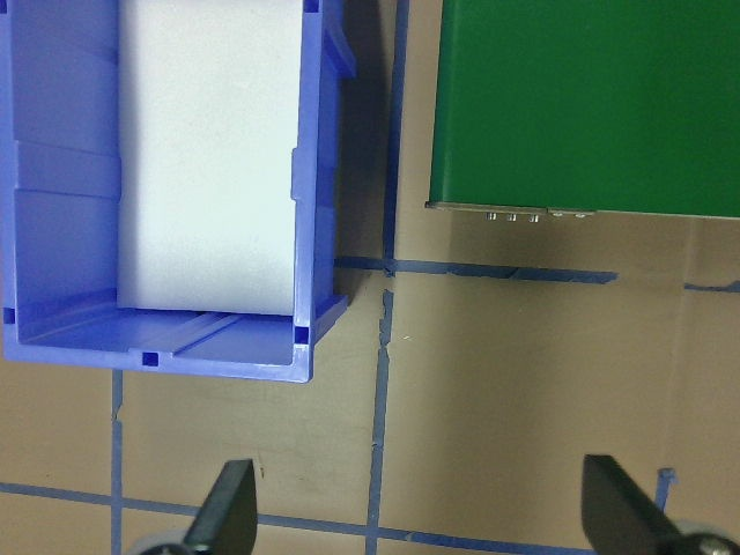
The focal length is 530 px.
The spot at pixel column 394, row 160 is 0.0 centimetres above the work surface.
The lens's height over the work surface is 44.2 centimetres.
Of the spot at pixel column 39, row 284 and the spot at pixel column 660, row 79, the spot at pixel column 660, row 79 is lower.
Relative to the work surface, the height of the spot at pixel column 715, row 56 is 6.6 centimetres.
